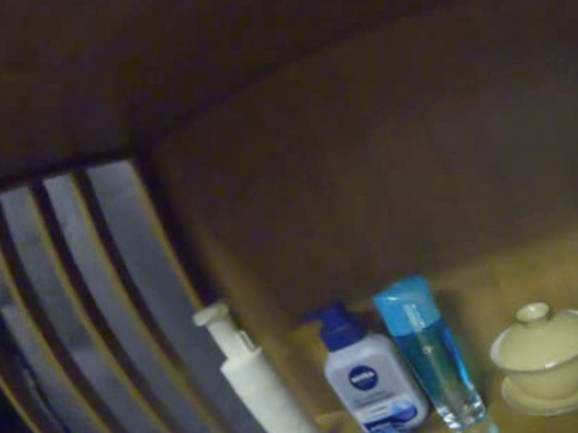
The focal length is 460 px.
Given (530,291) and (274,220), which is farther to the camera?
(274,220)

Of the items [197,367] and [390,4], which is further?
[197,367]

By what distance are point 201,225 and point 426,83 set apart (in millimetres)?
251

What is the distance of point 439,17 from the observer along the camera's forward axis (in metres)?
0.337

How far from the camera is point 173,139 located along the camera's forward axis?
0.455m

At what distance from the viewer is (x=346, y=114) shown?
0.381 meters

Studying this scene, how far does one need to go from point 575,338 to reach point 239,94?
367 mm

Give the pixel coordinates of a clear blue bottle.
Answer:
[429,347]

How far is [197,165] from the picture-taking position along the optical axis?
0.447m

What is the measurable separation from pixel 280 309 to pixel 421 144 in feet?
0.709

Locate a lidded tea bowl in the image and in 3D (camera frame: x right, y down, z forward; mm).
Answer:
(547, 356), at (163, 103, 247)

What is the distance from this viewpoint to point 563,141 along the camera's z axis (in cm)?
31.2

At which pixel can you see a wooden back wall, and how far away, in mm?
(412,144), 362 mm

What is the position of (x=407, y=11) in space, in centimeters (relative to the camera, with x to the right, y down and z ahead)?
(7.1, -19.7, 34.7)

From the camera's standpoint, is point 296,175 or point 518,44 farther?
point 296,175

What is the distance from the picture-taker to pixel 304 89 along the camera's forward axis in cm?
39.2

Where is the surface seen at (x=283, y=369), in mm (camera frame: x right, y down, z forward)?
(-13, 172, 455)

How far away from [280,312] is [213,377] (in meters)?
0.097

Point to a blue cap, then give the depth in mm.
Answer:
(338, 331), 339 mm

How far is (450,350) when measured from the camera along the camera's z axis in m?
0.298

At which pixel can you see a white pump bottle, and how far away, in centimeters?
[255, 376], 36.3 centimeters

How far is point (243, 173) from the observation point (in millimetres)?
428
